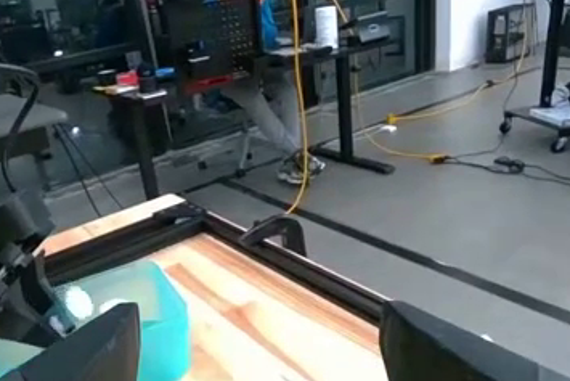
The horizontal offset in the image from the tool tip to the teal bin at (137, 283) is 9.1 cm to the left.
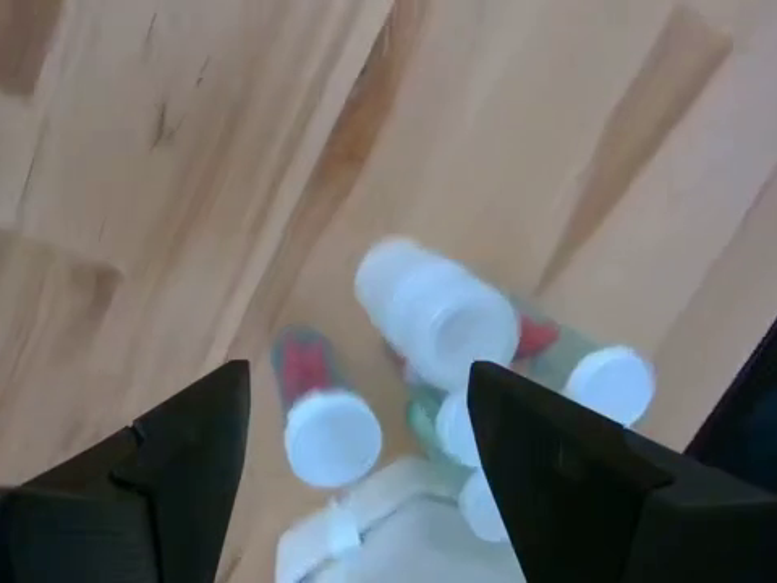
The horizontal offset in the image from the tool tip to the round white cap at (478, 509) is 4.4 cm to the right.
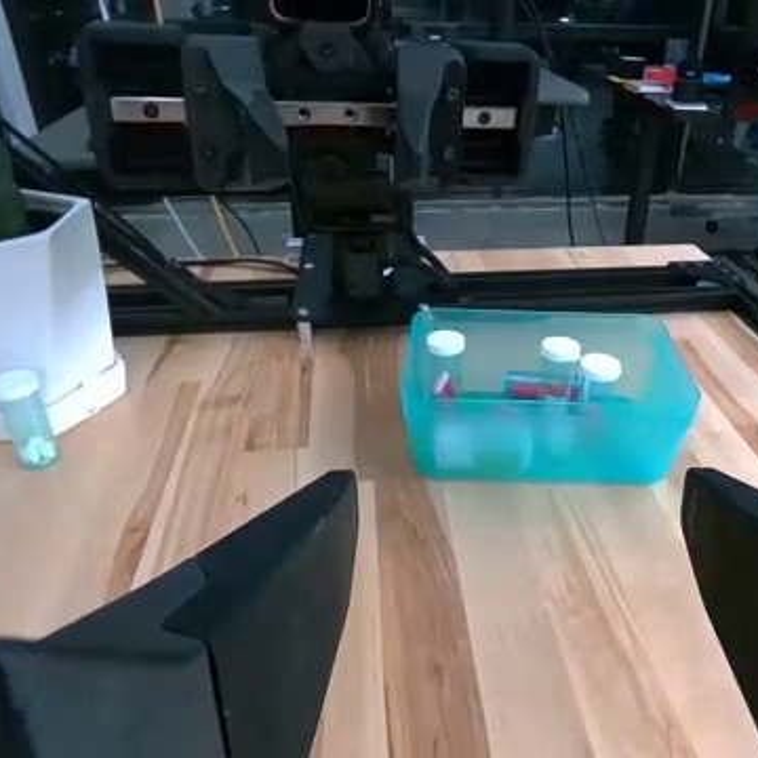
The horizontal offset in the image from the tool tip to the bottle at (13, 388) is 28.0 cm to the left.
